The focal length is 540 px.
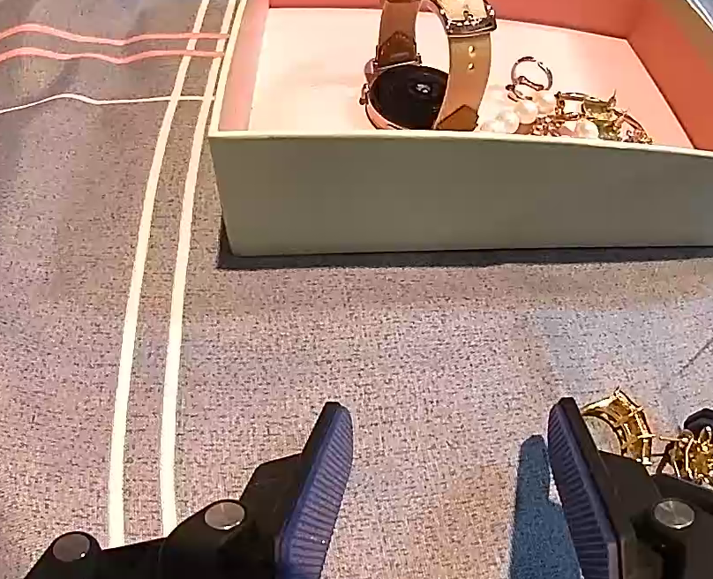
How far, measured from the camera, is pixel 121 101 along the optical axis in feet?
0.630

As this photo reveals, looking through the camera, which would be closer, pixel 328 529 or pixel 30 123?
pixel 328 529

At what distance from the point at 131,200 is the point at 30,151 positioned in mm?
54

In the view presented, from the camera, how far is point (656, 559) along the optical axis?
2.46 inches

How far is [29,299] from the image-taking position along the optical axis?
139mm

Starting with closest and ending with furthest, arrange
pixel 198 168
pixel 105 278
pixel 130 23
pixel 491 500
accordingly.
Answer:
pixel 491 500
pixel 105 278
pixel 198 168
pixel 130 23

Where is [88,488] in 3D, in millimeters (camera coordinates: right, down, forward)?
(-66, 47, 113)

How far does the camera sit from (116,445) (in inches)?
4.75

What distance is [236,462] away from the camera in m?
0.123

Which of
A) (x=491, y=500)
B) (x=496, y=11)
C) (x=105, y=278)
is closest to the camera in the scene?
(x=491, y=500)

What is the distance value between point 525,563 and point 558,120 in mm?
162

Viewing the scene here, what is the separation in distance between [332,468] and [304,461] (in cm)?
1.0

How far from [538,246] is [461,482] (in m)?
0.081

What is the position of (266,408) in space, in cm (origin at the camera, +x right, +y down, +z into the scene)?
(-2.3, 2.9, 13.2)

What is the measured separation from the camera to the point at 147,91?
196 mm

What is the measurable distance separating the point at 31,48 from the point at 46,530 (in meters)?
0.199

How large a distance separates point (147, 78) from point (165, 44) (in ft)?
0.080

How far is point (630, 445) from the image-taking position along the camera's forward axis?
12.7 centimetres

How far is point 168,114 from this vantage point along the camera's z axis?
7.45 inches

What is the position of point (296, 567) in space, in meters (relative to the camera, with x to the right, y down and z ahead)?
(-0.011, 0.043, 0.076)

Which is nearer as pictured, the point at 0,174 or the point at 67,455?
the point at 67,455

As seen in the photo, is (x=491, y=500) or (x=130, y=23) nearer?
(x=491, y=500)

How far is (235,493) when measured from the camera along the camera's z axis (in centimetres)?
11.8
